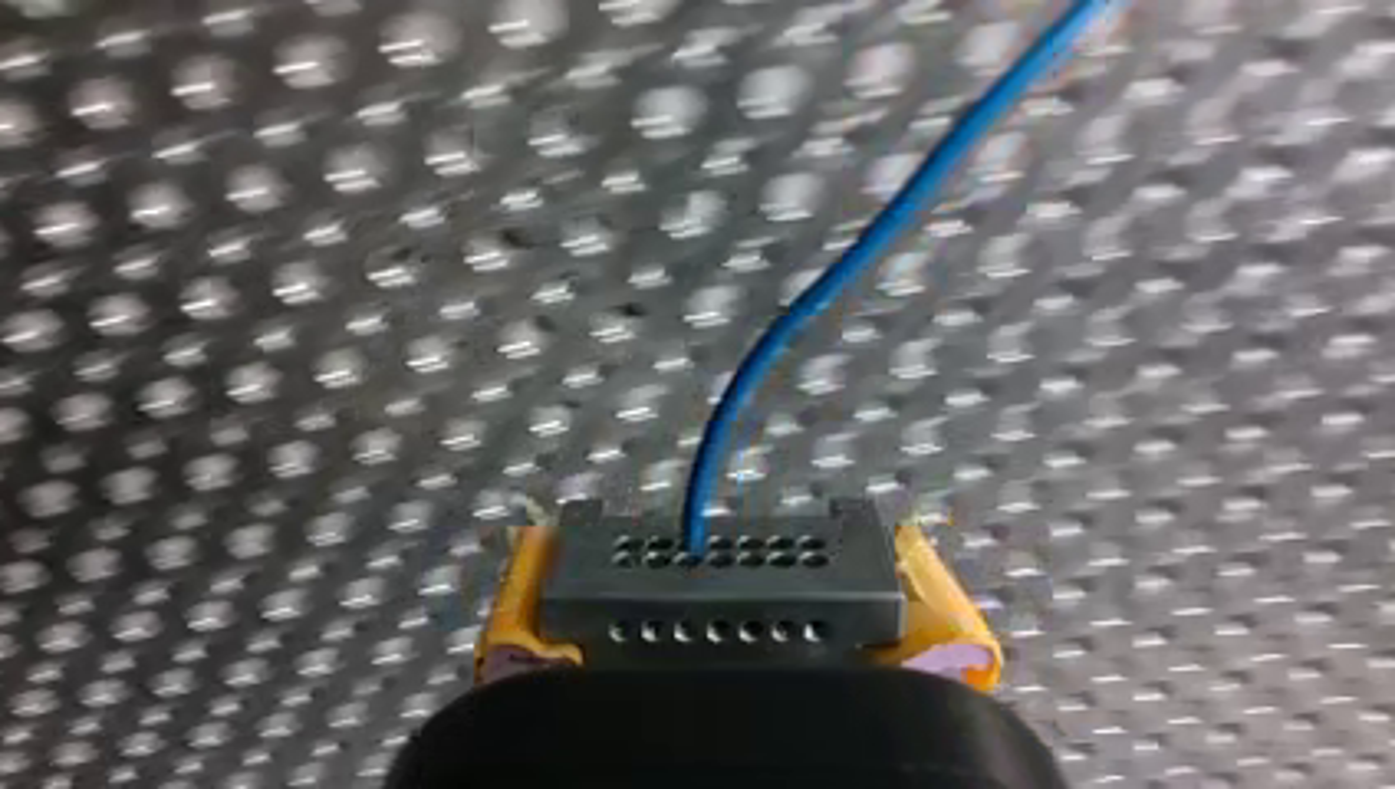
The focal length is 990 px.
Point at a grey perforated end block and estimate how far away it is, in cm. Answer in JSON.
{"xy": [787, 599], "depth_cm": 10.7}
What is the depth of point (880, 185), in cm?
19.1
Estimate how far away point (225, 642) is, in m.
0.252
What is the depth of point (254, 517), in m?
0.232
